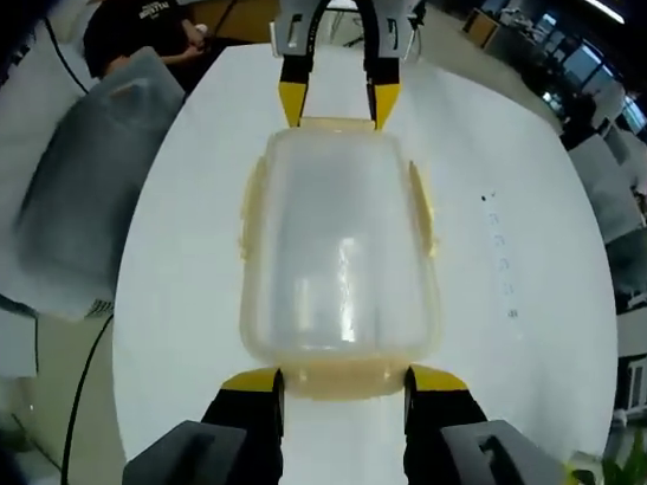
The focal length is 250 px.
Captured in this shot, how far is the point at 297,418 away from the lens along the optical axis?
233 millimetres

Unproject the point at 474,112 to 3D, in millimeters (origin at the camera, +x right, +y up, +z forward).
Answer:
(378, 342, 495)

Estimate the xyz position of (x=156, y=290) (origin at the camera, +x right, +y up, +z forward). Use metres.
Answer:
(-0.220, -0.058, 0.271)

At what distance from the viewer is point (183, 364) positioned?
0.241 m

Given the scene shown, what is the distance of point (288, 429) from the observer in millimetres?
226

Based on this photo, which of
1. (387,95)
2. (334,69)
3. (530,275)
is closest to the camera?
(387,95)

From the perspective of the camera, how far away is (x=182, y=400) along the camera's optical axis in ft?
0.733

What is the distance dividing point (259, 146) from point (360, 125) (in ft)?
0.763

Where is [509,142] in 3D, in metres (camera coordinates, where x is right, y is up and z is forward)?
(0.465, 0.267, 0.473)

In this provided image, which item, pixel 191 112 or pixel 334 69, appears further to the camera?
pixel 334 69

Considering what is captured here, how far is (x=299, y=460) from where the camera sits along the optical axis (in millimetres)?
210

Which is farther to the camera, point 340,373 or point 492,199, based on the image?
point 492,199

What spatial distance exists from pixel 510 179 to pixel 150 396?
733 mm

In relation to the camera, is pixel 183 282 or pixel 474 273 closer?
pixel 183 282

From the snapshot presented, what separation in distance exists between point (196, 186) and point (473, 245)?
16.89 inches

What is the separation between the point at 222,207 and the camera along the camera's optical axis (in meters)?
0.323

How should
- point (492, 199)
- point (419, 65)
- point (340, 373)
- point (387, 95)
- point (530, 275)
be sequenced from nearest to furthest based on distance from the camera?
point (340, 373), point (387, 95), point (530, 275), point (492, 199), point (419, 65)

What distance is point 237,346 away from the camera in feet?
0.850

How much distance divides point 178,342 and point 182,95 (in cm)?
49.2

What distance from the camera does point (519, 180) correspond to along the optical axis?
421 millimetres

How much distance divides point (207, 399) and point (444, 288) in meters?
0.336

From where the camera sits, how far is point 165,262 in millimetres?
286

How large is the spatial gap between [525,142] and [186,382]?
90.5 centimetres
